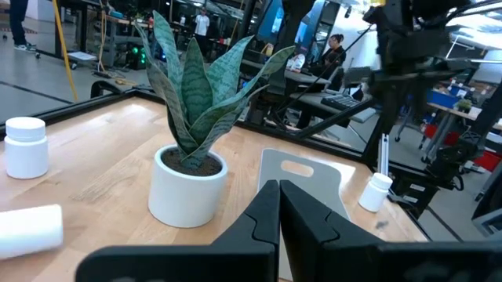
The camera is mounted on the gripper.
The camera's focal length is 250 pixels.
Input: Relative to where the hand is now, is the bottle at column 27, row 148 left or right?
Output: left
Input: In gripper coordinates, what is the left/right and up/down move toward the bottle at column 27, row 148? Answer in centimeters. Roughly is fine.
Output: 29 left / 6 down
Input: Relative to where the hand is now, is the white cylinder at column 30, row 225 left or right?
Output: left
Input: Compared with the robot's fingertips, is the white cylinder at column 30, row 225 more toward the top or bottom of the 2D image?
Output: bottom
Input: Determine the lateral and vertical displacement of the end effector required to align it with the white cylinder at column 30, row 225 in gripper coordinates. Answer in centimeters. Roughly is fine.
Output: 21 left / 9 down
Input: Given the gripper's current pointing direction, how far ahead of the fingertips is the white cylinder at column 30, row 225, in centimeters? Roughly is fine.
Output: 9
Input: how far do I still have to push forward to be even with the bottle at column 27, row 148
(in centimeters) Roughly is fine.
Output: 19
